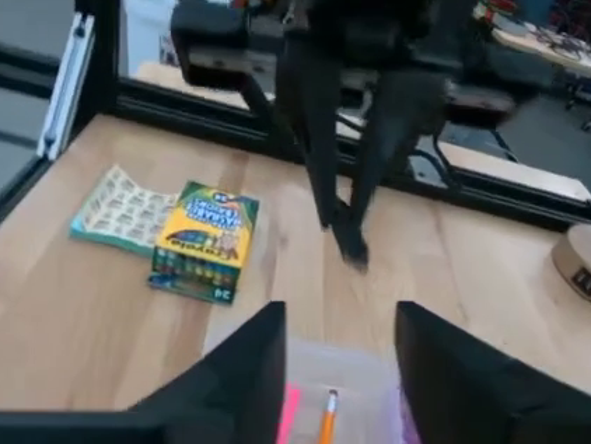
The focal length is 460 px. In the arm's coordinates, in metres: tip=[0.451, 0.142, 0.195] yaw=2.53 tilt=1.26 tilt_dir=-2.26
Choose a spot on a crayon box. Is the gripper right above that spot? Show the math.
Crayon box: at (199, 241)
Where the gripper would land: below the image
Offset right in the image ≈ -0.052 m
Offset up in the image ≈ 0.217 m
Image right, in the arm's axes = (cos(yaw), sin(yaw)) = (cos(2.53), sin(2.53)) = (-0.819, 0.574)
Image up, in the arm's axes = (-sin(yaw), cos(yaw)) = (-0.574, -0.819)
Move = offset right × image right + offset up × image up = -0.052 × (-0.819, 0.574) + 0.217 × (-0.574, -0.819) = (-0.082, -0.208) m
Target = tip + move = (0.451, 0.142) + (-0.082, -0.208) = (0.369, -0.066) m
Distance to move = √((-0.082)² + (-0.208)²) = 0.224 m
Lined up (within 0.02 m)? 0.224 ≥ 0.02, so no
